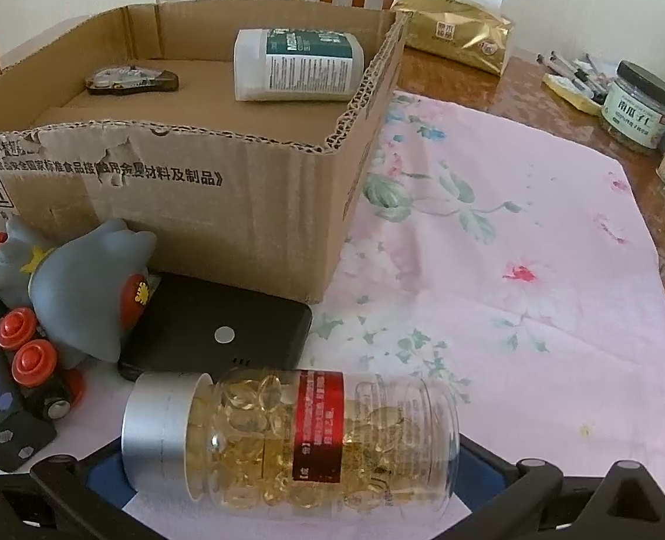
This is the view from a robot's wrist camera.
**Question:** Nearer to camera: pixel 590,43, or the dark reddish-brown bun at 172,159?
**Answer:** No dark reddish-brown bun in this image.

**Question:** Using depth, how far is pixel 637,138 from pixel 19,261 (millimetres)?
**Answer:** 484

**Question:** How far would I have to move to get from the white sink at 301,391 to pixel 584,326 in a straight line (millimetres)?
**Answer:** Not in view.

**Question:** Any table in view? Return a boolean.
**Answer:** True

